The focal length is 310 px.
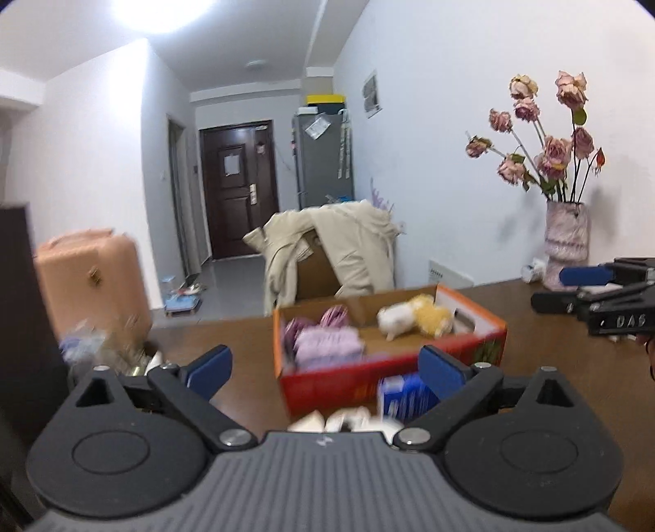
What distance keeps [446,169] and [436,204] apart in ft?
0.702

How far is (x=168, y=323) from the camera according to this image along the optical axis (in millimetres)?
2430

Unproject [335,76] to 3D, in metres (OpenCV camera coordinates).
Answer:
(0.104, -2.332, 3.091)

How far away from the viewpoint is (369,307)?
22.96 inches

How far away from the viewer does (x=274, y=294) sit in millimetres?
1162

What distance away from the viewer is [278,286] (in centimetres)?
114.4

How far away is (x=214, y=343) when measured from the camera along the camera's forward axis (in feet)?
1.862

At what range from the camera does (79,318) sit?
0.415 m

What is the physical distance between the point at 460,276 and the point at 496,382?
1.381 m

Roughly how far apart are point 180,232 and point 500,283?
364.4cm

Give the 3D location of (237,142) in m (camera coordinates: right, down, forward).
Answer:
(-1.376, -2.007, 4.270)

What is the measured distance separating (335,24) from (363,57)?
1.640 feet

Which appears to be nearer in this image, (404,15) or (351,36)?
(404,15)

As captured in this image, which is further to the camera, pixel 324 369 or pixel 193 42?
pixel 193 42

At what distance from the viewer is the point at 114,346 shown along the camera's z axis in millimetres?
428

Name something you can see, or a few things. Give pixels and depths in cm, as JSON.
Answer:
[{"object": "plush toy", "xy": [414, 317], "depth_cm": 53.8}, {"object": "purple cloths", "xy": [327, 343], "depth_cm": 45.6}, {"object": "box", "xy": [392, 370], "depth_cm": 36.1}]

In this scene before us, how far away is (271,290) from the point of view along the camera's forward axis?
1154 millimetres

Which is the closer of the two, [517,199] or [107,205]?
[517,199]
